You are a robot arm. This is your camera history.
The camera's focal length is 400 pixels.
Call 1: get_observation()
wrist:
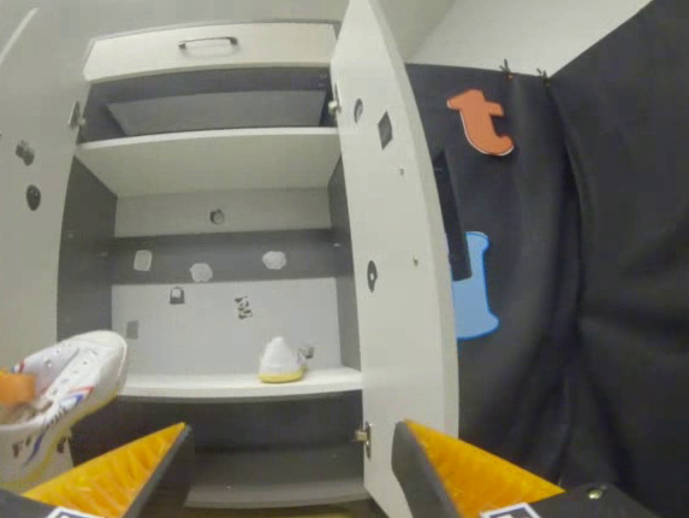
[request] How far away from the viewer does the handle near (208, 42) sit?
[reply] 629mm
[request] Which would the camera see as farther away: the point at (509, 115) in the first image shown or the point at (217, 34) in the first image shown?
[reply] The point at (509, 115) in the first image shown
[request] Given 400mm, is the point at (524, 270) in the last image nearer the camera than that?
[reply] Nope
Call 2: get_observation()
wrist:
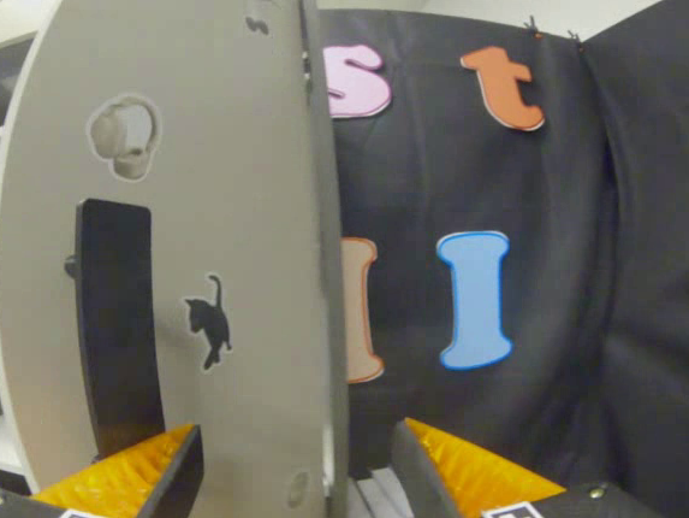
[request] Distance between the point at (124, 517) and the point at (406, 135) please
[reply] 832mm
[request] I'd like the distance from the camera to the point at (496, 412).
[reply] 762mm
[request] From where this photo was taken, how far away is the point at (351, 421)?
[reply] 714mm
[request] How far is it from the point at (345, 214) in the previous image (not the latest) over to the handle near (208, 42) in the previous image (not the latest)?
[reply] 488mm
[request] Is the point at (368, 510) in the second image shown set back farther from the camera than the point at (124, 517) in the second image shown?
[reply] Yep
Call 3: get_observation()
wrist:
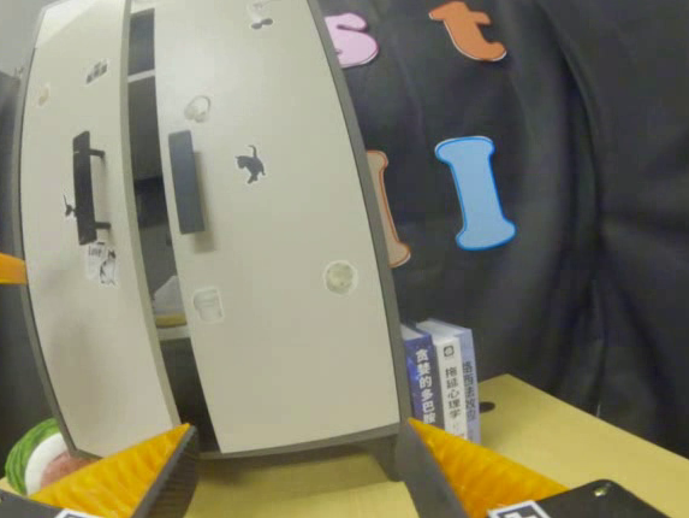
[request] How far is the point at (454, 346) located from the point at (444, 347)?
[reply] 19mm
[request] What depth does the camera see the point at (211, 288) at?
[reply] 445mm
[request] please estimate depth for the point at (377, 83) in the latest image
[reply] 926mm
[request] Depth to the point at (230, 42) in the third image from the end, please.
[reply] 639mm
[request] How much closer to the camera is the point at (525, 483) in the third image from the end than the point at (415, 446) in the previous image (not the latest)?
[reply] 36mm
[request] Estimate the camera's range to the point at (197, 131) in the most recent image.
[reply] 452mm
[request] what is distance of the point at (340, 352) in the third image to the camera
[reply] 468mm
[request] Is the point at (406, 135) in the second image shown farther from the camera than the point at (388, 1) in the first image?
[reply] Nope
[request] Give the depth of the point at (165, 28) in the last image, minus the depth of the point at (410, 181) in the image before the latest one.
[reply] -301mm
